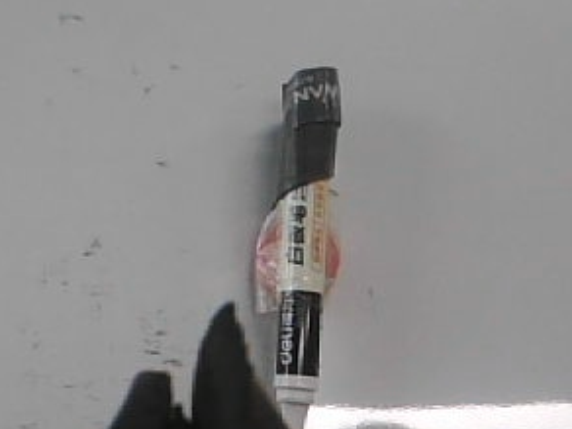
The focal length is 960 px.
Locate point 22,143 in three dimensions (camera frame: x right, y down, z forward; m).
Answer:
(-0.099, -0.027, 0.354)

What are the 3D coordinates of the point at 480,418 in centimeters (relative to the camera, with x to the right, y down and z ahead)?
(6.7, 7.1, 34.3)

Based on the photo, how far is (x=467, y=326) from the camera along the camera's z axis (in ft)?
1.151

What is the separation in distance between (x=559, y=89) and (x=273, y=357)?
5.89 inches

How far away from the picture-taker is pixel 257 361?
1.122 feet

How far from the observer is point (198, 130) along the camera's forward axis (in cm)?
36.2

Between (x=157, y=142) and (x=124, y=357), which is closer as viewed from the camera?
(x=124, y=357)

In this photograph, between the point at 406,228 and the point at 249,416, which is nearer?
the point at 249,416

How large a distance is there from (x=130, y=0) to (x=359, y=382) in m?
0.170

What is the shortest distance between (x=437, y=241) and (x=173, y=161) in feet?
0.335

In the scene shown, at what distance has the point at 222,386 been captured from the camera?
0.110m

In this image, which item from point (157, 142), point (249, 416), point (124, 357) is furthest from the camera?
point (157, 142)

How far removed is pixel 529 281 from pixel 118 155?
0.157m

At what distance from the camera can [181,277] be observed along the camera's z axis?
13.66 inches

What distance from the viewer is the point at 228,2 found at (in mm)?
376

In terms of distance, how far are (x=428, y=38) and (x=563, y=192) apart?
77 millimetres

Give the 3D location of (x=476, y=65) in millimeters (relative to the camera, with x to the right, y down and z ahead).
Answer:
(72, -57, 377)

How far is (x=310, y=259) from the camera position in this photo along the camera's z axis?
0.326 m

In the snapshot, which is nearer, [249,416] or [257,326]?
[249,416]

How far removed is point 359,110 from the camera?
36.9 cm

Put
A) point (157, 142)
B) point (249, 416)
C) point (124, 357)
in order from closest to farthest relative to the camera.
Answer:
1. point (249, 416)
2. point (124, 357)
3. point (157, 142)

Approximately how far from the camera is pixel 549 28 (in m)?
0.382

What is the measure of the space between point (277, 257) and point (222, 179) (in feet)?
0.134
